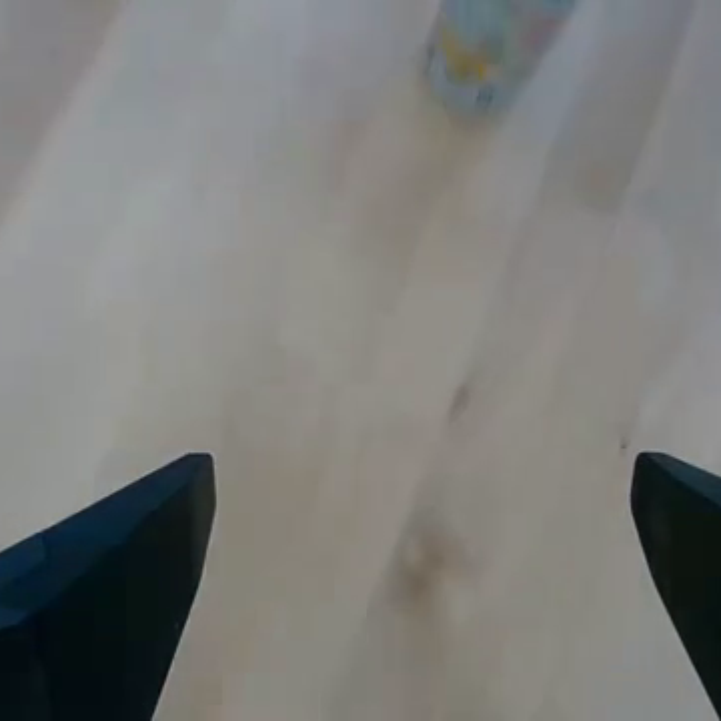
> Is the white can at a distance of less than 60 centimeters from the tips of the gripper fingers?
Yes
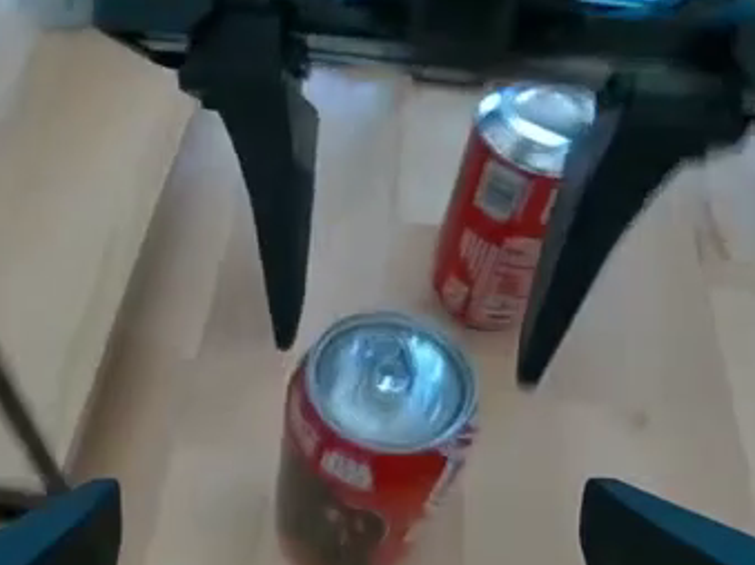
> Is the red Coca-Cola can at (533, 116) at a distance of less than 10 centimeters from the tips of the gripper fingers?
No
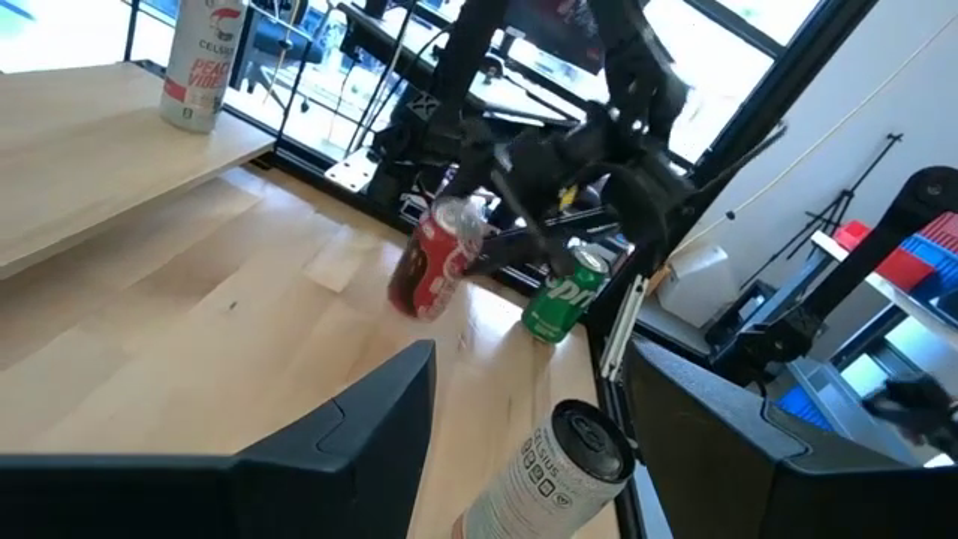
> Is the red Coca-Cola can at a distance of less than 82 centimeters from the tips of the gripper fingers?
Yes
